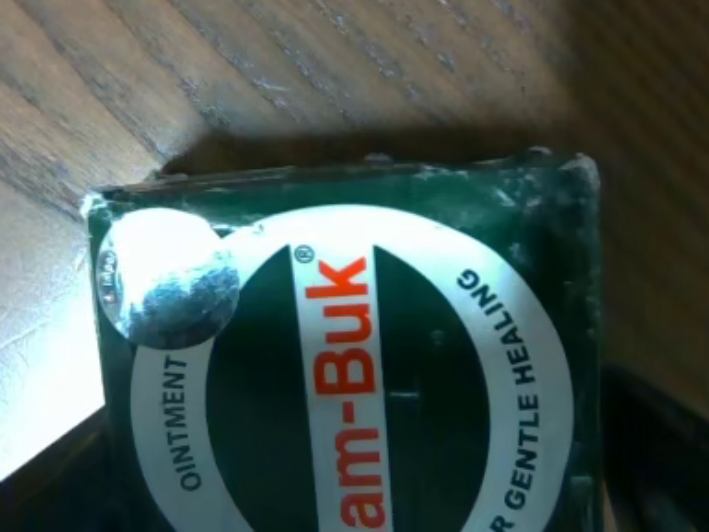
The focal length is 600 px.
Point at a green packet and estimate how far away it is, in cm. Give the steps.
Pixel: (347, 310)
Endpoints: (101, 360), (598, 349)
Span in pixels = sqrt((598 - 101)^2 + (360 - 349)^2) = 497 px
Actual span: about 6.0 cm
Depth = focal length * actual span / span in pixels = 600 * 6.0 / 497 = 7.2 cm
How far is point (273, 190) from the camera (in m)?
0.069
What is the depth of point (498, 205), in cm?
6.8
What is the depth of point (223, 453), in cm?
7.2
